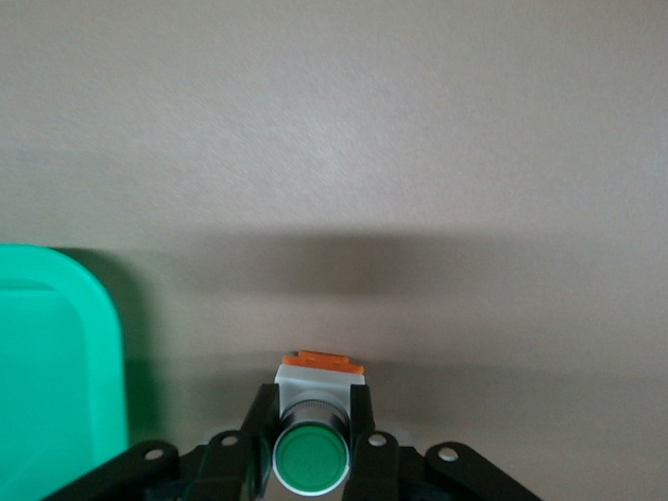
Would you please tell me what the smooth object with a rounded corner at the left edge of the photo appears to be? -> It appears to be a green plastic tray or shallow container, only partly in view.
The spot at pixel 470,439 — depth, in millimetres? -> 200 millimeters
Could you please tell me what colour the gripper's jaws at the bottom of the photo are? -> The gripper's jaws are black.
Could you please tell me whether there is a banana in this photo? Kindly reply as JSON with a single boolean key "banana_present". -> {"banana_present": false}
